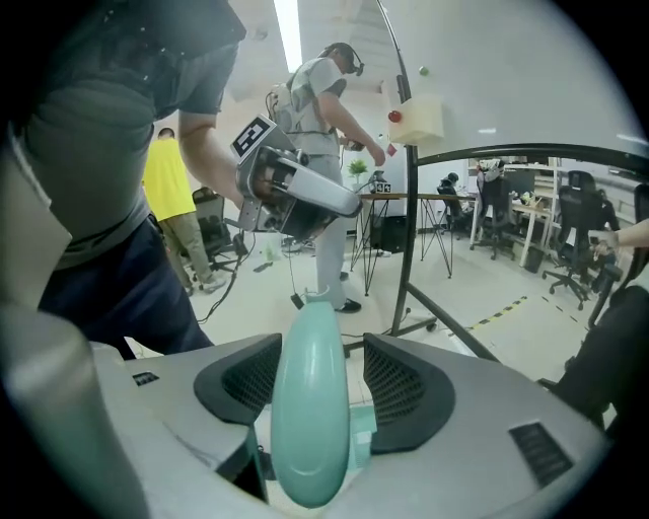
does pixel (190,238) exceed 0.7 metres in distance from the camera
Reply YES or NO. -> YES.
Of the two, pixel (431,184) and pixel (295,170), which one is farther back? -> Pixel (431,184), I'd say.
How much distance lies between pixel (257,121) and pixel (431,184), point to point? -> Just about 3.49 metres.
Determine the distance from pixel (429,290) to pixel (257,308). -> About 1.52 metres apart.
How far off is pixel (257,121) from whoever took this picture? -> Roughly 0.14 metres from the viewpoint.
What distance is pixel (384,119) from the camera at? -> I'd estimate 2.22 metres.
